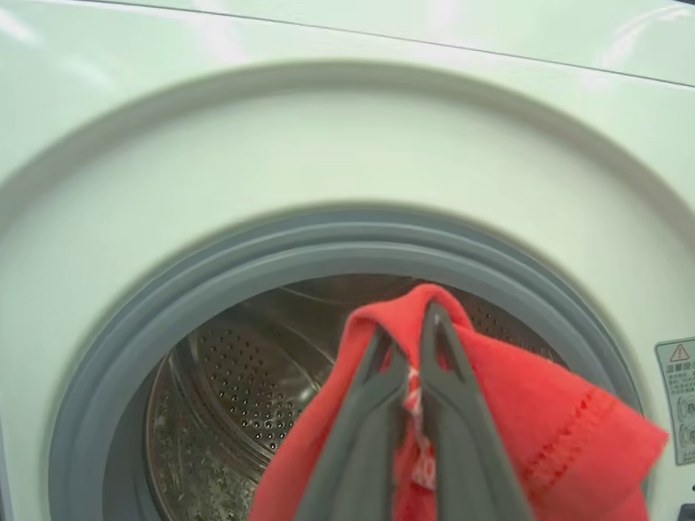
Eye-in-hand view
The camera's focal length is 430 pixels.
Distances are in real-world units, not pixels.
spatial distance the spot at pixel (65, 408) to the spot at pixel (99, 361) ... 1.2 in
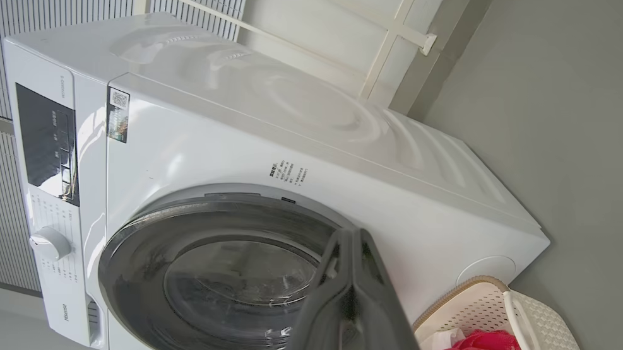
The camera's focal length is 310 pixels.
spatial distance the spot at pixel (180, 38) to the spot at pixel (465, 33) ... 34.8 in
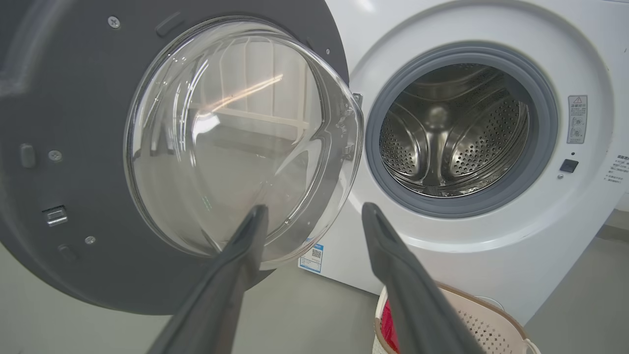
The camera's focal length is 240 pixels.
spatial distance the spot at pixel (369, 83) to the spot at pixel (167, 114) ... 14.6 in
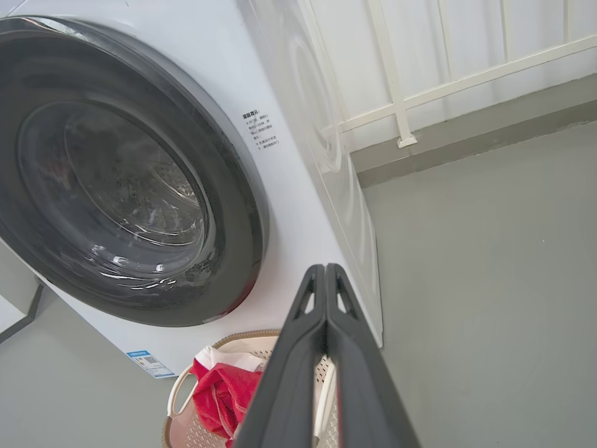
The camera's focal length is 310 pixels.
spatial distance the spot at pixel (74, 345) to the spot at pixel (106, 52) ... 48.1 in
